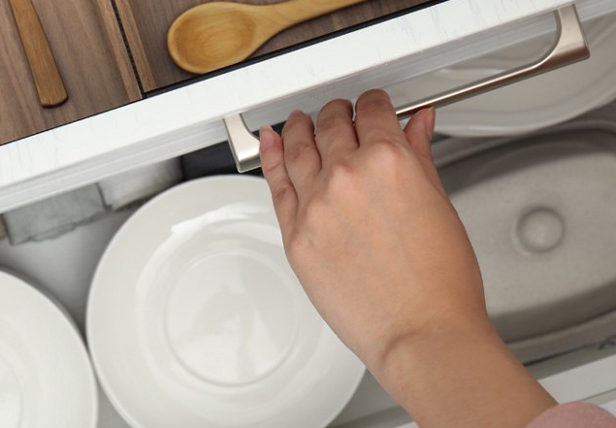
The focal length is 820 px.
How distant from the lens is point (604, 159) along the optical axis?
0.91m

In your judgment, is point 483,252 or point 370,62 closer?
point 370,62

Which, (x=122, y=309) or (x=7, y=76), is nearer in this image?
(x=7, y=76)

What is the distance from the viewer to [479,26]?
50 centimetres

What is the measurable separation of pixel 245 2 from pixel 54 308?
344 mm

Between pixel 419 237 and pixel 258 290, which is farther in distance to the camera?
pixel 258 290

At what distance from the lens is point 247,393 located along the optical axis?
815mm

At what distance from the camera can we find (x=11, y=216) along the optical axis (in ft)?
2.58

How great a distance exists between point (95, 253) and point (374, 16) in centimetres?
38

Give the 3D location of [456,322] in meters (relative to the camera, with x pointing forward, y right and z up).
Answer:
(0.48, 0.08, -0.06)

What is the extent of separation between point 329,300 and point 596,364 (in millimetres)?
340

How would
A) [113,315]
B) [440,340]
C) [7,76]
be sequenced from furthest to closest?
1. [113,315]
2. [7,76]
3. [440,340]

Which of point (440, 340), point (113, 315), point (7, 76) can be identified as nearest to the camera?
point (440, 340)

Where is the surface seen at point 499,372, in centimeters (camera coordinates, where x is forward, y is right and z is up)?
(45, 10, -8)

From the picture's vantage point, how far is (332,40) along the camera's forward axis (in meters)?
0.49

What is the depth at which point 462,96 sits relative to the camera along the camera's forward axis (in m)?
0.59

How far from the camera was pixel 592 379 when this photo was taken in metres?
0.76

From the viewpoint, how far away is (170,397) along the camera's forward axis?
0.80m

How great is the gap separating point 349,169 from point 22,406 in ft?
1.50

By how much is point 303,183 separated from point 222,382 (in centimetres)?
34

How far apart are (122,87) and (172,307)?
0.78ft

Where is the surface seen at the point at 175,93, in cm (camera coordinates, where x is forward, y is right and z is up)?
(49, -8, 7)

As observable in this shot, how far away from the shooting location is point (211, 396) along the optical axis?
0.81 meters
